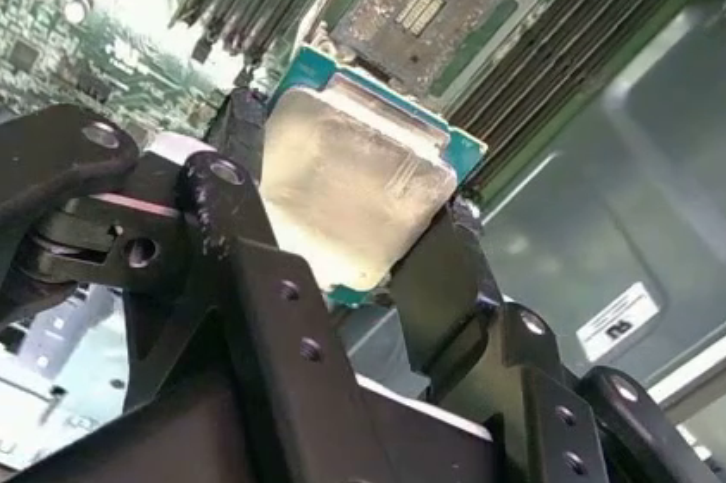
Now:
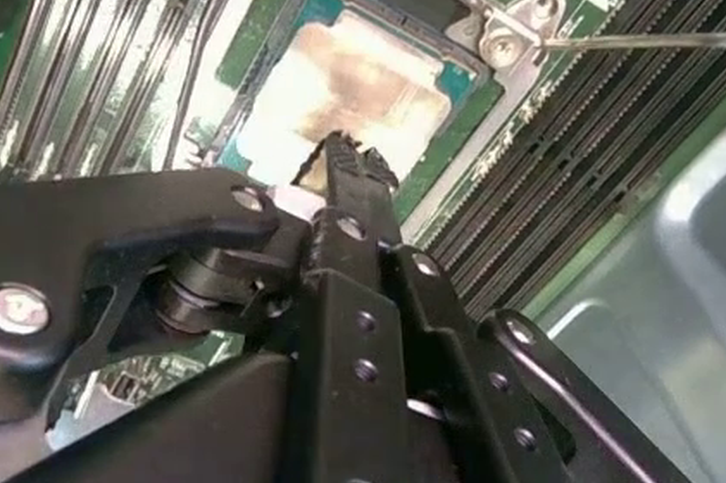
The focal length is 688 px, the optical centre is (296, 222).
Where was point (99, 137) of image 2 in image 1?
[266, 13]
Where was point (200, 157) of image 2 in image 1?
[330, 30]
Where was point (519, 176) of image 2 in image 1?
[521, 63]
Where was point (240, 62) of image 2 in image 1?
out of view
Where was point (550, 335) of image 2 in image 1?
[531, 176]
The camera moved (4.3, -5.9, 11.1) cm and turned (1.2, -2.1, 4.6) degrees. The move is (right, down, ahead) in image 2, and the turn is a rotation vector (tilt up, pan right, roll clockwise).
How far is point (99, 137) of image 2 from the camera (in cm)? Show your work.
Match in image 1: (266, 13)
Lens distortion: small
Without the rotation = (266, 13) rotated by (-1.2, 2.1, -4.6) degrees = (275, 31)
Parallax in x = 275 - 99 = 176 px
Pixels from centre = 275 - 296 = -21 px
Depth = (focal length * move right - pixels from centre * move ahead) / parallax = (688 * 4.3 - (-21) * 11.1) / 176 = (2958.4 - (-233.1)) / 176 = 3191.5 / 176 = 18.1 cm
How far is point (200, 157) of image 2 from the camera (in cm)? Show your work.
Match in image 1: (330, 30)
Lens distortion: small
Without the rotation = (330, 30) rotated by (-1.2, 2.1, -4.6) degrees = (340, 42)
Parallax in x = 340 - 200 = 140 px
Pixels from centre = 340 - 296 = 44 px
Depth = (focal length * move right - pixels from centre * move ahead) / parallax = (688 * 4.3 - 44 * 11.1) / 140 = (2958.4 - 488.4) / 140 = 2470 / 140 = 17.6 cm
